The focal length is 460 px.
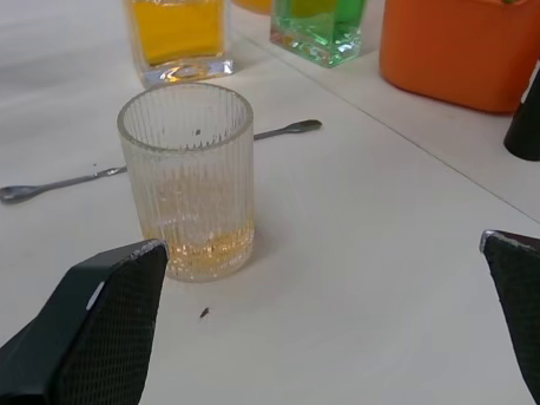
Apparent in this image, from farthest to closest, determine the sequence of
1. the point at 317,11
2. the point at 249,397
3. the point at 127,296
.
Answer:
1. the point at 317,11
2. the point at 249,397
3. the point at 127,296

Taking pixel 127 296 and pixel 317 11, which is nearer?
pixel 127 296

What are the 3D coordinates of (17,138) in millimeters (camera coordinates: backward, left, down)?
(-375, 203, -51)

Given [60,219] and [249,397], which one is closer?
[249,397]

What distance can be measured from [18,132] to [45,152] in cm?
4.0

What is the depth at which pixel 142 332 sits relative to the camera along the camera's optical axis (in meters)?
0.086

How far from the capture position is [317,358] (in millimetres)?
238

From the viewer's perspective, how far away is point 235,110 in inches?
10.09

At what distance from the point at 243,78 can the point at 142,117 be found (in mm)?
237

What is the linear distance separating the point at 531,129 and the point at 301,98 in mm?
201

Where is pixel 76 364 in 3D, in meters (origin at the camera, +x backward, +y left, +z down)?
(-0.061, 0.026, 0.021)

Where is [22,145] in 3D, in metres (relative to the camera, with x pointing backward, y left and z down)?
(-0.368, 0.195, -0.045)

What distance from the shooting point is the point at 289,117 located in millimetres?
418

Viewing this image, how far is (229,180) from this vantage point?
0.779 feet

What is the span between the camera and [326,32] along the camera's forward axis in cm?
47.1

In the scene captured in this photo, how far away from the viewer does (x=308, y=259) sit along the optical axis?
0.291 meters

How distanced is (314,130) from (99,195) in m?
0.184

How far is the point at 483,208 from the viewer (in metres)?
0.331

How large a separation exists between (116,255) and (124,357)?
17mm

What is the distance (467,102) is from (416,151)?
0.091 m

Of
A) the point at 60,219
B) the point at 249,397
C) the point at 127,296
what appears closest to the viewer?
the point at 127,296

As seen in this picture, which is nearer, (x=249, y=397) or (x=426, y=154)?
(x=249, y=397)

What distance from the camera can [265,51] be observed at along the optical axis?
520 mm
